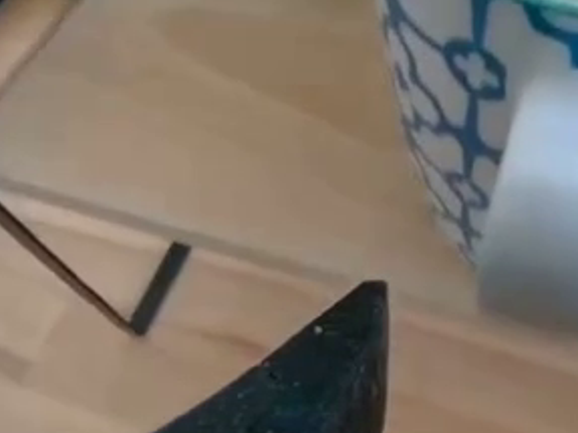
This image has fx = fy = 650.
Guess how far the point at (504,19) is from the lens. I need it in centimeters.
7.2 centimeters or so.
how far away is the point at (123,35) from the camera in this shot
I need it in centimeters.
It's 22.8 centimeters away.
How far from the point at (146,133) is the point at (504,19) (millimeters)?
The distance is about 149 millimeters.
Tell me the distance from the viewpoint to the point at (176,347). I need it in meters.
0.333 meters.
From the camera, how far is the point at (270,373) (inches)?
It's about 2.8 inches away.
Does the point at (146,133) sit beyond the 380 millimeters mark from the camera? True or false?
false
